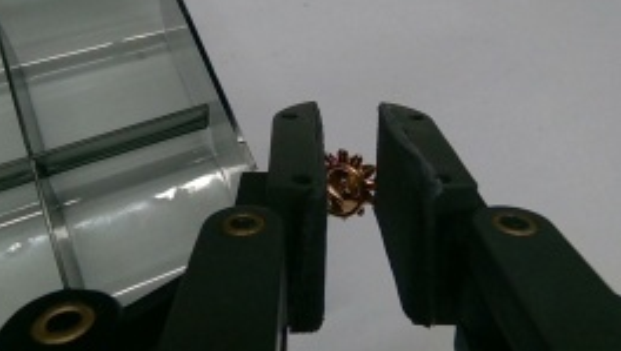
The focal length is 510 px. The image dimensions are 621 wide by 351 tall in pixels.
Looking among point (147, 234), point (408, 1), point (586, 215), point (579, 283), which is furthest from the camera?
point (408, 1)

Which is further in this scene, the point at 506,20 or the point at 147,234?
the point at 506,20

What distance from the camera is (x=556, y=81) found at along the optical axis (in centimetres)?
24.5

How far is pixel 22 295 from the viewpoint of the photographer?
0.168 metres

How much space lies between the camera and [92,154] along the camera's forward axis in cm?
18.5

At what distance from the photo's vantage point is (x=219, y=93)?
16.3 centimetres

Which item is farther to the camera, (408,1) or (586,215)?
(408,1)

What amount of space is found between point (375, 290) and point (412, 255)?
0.107m

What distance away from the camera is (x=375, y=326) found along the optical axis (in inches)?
7.28

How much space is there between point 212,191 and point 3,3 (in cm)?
11.9

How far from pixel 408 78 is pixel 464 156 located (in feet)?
0.141

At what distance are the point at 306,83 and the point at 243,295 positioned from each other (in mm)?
165

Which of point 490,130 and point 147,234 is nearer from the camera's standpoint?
point 147,234

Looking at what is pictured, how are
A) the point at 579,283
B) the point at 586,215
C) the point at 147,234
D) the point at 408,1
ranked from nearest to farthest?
the point at 579,283
the point at 147,234
the point at 586,215
the point at 408,1

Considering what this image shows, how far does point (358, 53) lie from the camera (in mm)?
229

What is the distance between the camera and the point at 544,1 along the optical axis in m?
0.265

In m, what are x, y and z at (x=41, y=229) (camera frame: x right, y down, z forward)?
(-0.093, 0.018, 0.177)

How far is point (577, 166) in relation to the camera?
228 mm

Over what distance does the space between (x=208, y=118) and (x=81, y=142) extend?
0.046 m

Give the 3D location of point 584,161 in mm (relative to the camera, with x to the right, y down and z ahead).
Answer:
(124, -7, 230)

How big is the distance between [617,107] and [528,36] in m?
0.055

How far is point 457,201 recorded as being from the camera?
8.0 centimetres

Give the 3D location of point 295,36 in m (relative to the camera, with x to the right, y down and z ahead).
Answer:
(-0.007, -0.063, 0.226)
